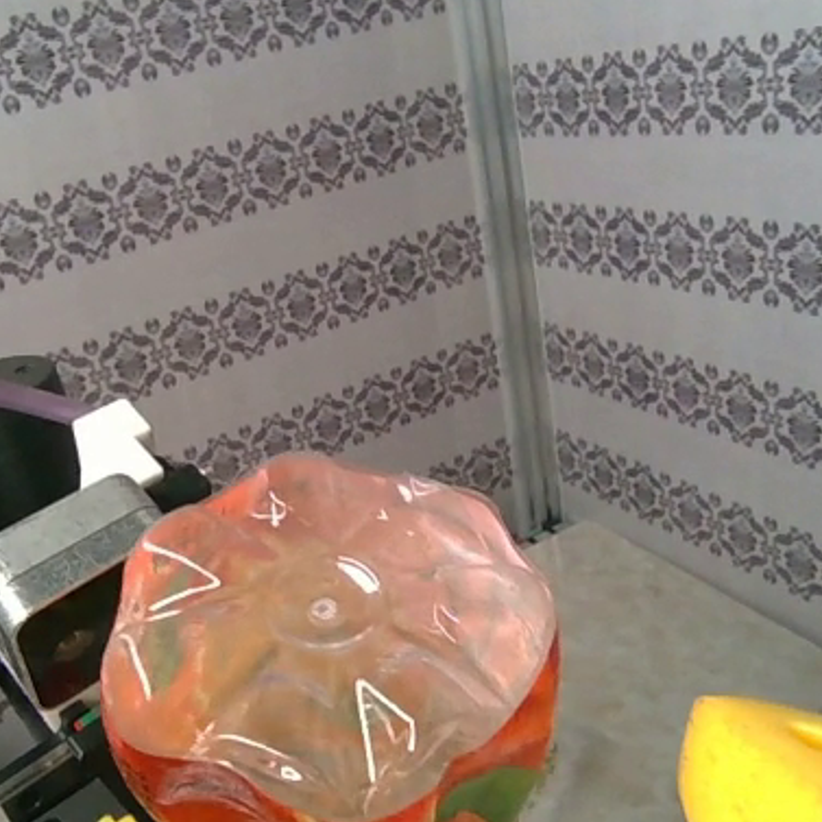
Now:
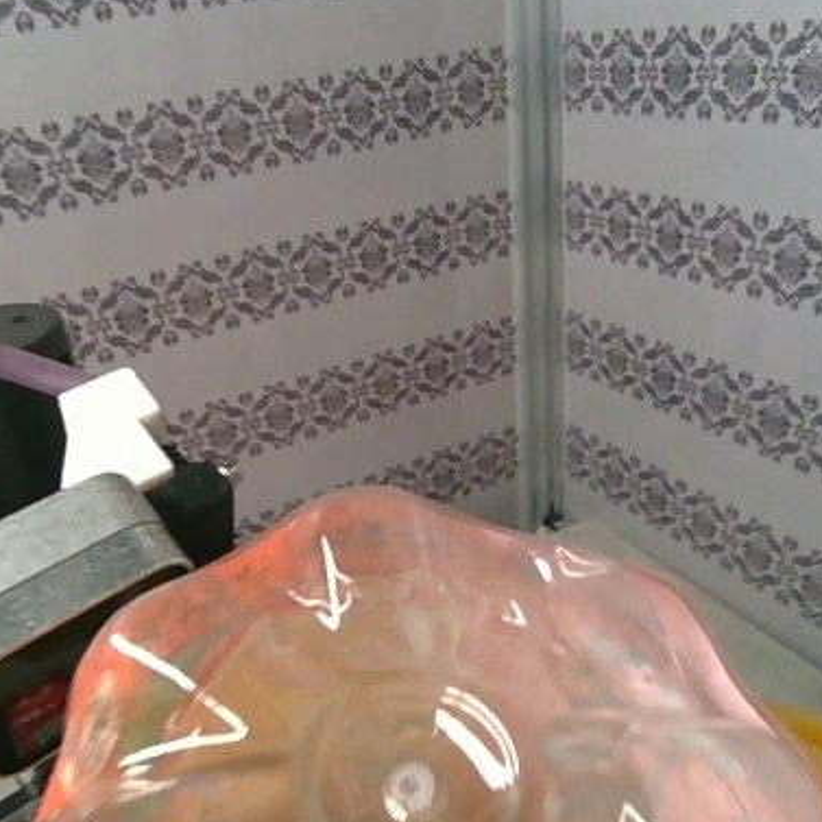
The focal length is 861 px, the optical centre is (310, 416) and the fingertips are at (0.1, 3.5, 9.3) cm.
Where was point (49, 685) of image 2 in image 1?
[80, 632]
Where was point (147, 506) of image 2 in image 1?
[147, 497]
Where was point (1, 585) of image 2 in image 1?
[45, 554]
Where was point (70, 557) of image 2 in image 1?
[95, 532]
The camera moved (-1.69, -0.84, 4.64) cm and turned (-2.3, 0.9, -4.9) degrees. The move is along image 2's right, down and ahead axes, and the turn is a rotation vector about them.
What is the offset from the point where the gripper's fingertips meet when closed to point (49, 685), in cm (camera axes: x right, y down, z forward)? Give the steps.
Same point in image 1: (80, 632)
Lens distortion: small
With the camera's turn undone = (80, 632) rotated by (2.3, -0.9, 4.9) degrees = (51, 576)
Disparity in y = 576 - 685 = -109 px
Pixels from centre = 576 - 416 = 160 px
Depth = (focal length * move down - pixels from centre * move ahead) / disparity = (861 * (-0.84) - 160 * 4.64) / (-109) = (-723.24 - 742.4) / (-109) = -1465.64 / (-109) = 13.4 cm
Right of the camera = (x - centre x) * depth / focal length = (49 - 310) * 13.4 / 861 = -4.1 cm
Down from the camera = (y - centre y) * depth / focal length = (685 - 416) * 13.4 / 861 = 4.2 cm
Offset = (right, down, depth) - fingertips = (-4.1, 4.2, 13.4) - (0.1, 3.5, 9.3) = (-4.2, 0.7, 4.1) cm
Would closing now pinch that exact spot? no
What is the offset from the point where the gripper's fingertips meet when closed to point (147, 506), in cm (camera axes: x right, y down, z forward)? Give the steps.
Same point in image 1: (147, 497)
Lens distortion: small
With the camera's turn undone = (147, 497) rotated by (2.3, -0.9, 4.9) degrees = (129, 448)
Disparity in y = 448 - 506 = -58 px
Pixels from centre = 448 - 416 = 32 px
Depth = (focal length * move down - pixels from centre * move ahead) / disparity = (861 * (-0.84) - 32 * 4.64) / (-58) = (-723.24 - 148.48) / (-58) = -871.72 / (-58) = 15.0 cm
Right of the camera = (x - centre x) * depth / focal length = (147 - 310) * 15.0 / 861 = -2.8 cm
Down from the camera = (y - centre y) * depth / focal length = (506 - 416) * 15.0 / 861 = 1.6 cm
Offset = (right, down, depth) - fingertips = (-2.8, 1.6, 15.0) - (0.1, 3.5, 9.3) = (-2.9, -1.9, 5.7) cm
Would closing now pinch that exact spot? no
